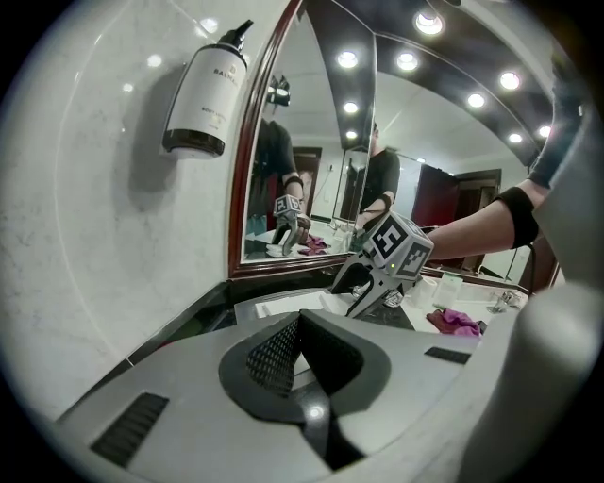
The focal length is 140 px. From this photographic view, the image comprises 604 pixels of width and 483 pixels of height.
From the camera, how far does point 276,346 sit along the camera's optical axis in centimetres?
6.9

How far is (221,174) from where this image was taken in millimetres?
205

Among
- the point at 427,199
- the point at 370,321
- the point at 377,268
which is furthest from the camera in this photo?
the point at 427,199

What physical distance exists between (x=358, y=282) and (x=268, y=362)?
27.6cm

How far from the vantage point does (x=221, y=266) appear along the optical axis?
0.26m

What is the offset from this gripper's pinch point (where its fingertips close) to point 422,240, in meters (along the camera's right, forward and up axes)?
(0.161, 0.047, 0.053)

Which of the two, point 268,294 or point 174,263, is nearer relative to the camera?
point 174,263

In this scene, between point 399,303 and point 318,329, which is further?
point 399,303

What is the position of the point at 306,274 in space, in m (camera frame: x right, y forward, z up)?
(0.025, 0.413, -0.101)

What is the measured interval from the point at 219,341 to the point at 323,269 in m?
0.41

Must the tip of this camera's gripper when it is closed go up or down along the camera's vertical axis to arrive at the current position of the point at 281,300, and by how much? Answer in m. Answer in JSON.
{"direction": "down", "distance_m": 0.090}

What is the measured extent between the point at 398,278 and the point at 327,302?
204 mm

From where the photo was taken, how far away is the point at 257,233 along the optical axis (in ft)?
1.00

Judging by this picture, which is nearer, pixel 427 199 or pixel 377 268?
pixel 377 268

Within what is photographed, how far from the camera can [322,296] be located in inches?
14.23

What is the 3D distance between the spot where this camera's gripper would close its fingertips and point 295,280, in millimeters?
298

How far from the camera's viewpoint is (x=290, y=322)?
86mm

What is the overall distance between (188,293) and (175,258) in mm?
71

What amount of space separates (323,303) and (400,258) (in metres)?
0.23

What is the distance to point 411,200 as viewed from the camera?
1.64 m

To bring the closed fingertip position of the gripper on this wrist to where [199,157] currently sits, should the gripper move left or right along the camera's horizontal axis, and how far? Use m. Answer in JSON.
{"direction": "left", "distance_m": 0.107}

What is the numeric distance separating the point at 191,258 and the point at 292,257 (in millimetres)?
237

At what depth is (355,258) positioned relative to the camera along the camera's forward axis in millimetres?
282

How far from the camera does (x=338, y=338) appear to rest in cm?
6.2

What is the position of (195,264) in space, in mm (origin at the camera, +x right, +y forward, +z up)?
(-163, 197, -39)

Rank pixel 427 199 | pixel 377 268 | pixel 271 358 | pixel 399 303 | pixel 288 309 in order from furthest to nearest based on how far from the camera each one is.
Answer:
pixel 427 199 → pixel 399 303 → pixel 288 309 → pixel 377 268 → pixel 271 358

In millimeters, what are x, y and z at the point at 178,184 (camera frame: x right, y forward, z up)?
(-146, 138, 69)
